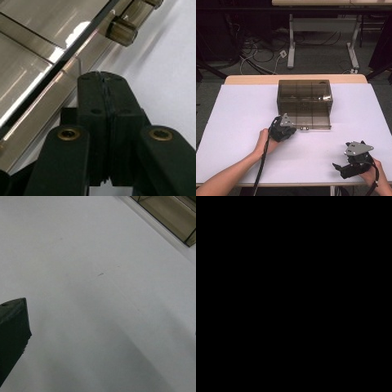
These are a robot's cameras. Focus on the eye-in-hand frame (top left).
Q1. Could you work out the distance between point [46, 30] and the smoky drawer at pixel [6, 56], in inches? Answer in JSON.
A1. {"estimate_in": 1}

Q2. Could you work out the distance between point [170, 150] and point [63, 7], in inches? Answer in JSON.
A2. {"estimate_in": 4}

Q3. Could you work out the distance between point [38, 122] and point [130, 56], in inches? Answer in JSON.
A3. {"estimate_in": 2}

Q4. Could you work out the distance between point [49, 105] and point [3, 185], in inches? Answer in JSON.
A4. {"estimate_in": 2}

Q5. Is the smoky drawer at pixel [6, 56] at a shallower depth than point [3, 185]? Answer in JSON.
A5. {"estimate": false}

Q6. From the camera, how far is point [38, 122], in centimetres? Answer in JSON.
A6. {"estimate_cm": 11}

